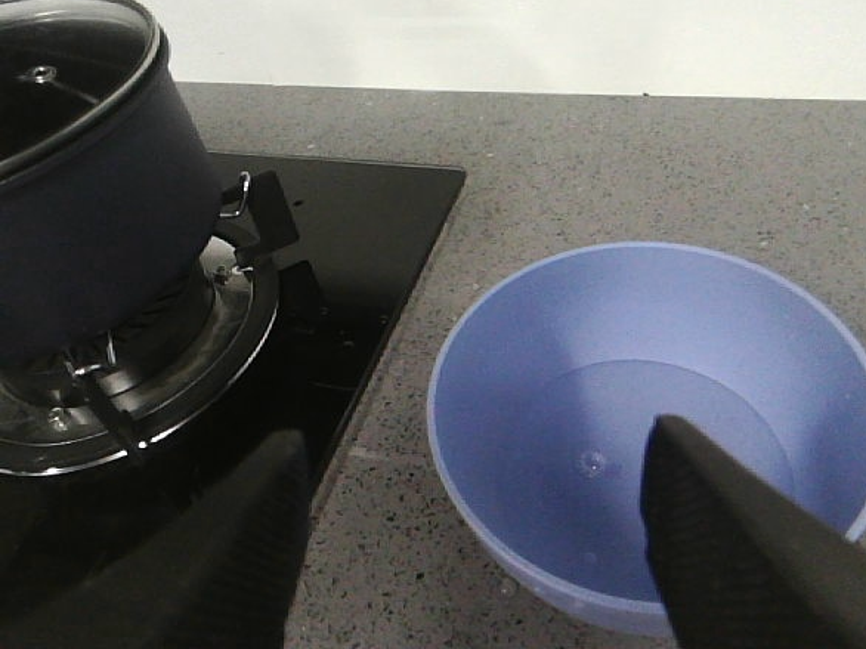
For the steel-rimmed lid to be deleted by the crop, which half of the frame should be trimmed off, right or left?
left
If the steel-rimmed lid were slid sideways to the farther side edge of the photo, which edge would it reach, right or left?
right
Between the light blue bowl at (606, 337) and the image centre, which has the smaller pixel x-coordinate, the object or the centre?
the centre
